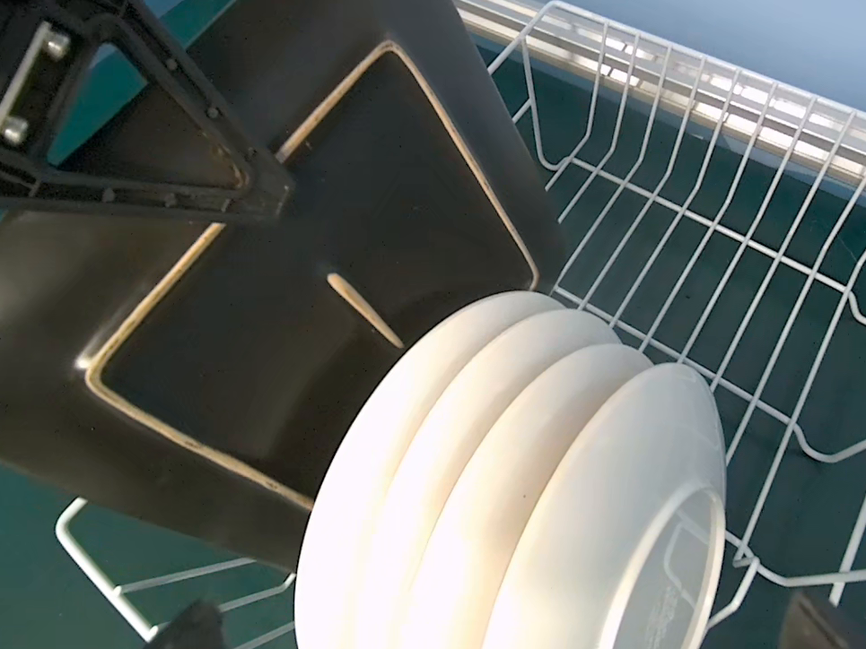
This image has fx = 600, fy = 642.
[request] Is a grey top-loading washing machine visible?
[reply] no
